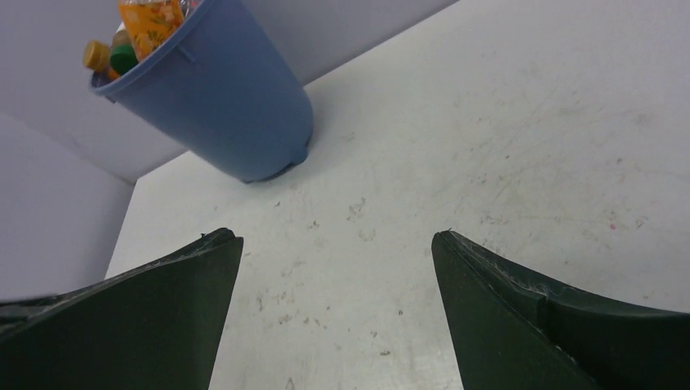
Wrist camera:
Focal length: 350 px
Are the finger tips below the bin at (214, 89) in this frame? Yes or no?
Yes.

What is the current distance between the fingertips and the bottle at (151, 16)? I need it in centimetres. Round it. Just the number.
37

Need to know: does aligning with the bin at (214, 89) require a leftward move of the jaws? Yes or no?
Yes.

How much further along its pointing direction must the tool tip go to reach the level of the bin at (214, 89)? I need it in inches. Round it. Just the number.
12

